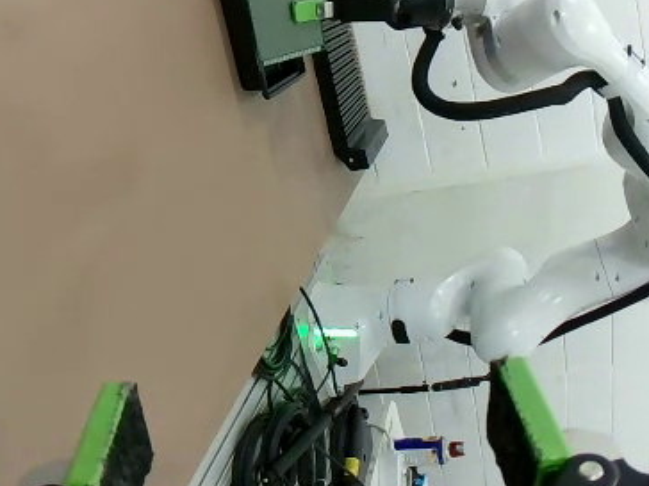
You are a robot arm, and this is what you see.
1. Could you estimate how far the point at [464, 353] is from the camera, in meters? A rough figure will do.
It's 2.32 meters away.
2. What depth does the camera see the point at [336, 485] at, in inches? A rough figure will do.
45 inches or so.
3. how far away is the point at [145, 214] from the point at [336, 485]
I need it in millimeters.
I'd say 837 millimeters.
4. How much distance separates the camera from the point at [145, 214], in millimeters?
The point at [145, 214] sits about 456 millimeters away.
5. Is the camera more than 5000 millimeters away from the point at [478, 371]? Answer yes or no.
No.
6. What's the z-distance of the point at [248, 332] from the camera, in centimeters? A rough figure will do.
It's about 60 centimeters away.
